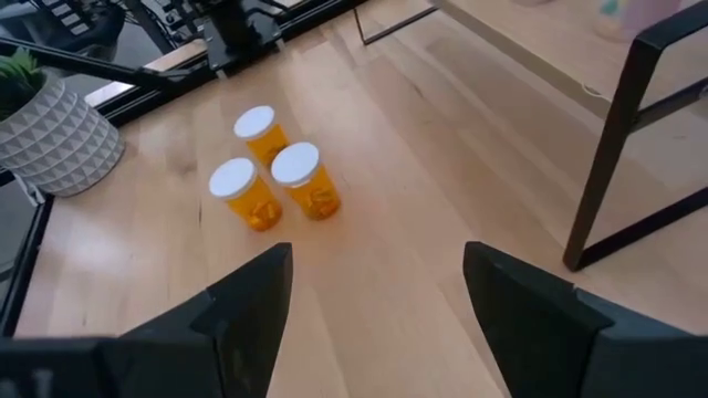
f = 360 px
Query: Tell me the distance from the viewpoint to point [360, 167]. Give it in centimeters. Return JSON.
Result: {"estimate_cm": 38}
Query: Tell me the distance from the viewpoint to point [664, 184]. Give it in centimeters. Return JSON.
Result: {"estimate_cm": 27}
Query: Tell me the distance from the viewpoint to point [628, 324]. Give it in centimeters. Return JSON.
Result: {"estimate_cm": 6}
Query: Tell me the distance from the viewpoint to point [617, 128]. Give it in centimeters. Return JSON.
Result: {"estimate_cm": 15}
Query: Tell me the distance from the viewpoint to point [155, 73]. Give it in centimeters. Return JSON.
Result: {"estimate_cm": 57}
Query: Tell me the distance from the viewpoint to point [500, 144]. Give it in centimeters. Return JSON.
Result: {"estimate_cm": 34}
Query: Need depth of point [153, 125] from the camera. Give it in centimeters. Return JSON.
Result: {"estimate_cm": 59}
